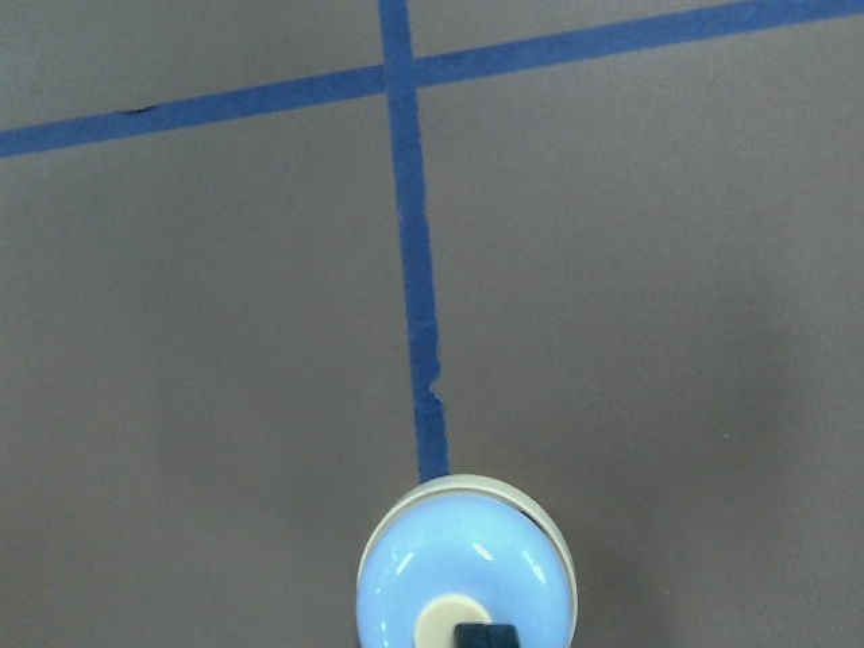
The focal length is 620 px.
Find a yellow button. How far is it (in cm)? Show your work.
Position in the image: (443, 618)
Endpoints: (416, 621), (490, 621)
Size in the image = 490 - 416 = 74 px
Real size ~ 1.8 cm
Depth = focal length * real size / size in the image = 620 * 1.8 / 74 = 15.1 cm
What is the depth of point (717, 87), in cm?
19.3
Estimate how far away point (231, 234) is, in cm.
21.7
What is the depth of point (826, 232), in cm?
18.5
